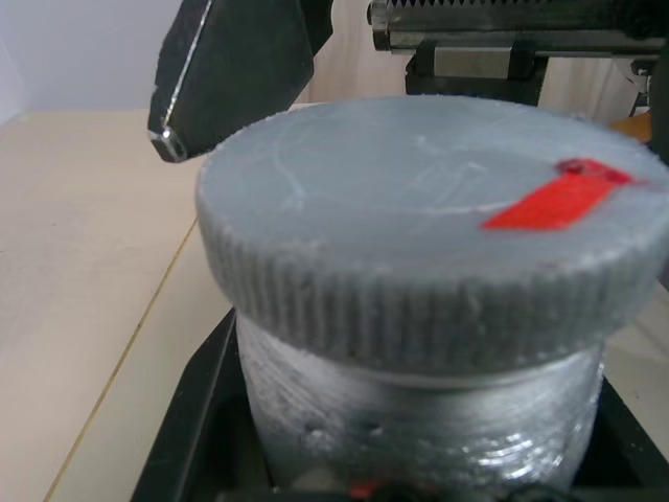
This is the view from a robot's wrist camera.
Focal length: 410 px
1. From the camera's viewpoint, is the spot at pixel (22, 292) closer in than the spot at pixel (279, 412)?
Nope
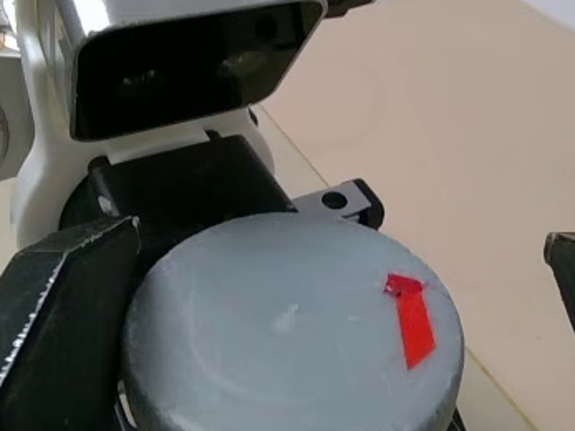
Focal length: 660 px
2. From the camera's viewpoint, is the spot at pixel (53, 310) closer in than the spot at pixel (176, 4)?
Yep
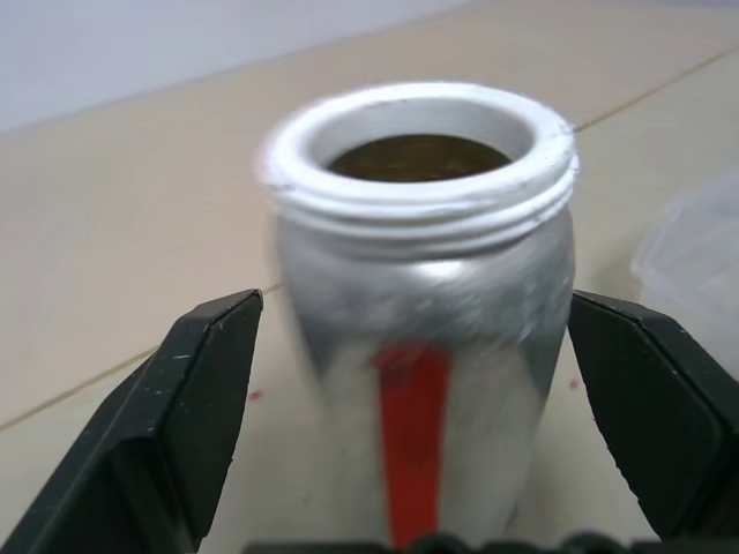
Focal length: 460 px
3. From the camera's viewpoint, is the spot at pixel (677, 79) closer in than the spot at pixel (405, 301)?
Nope
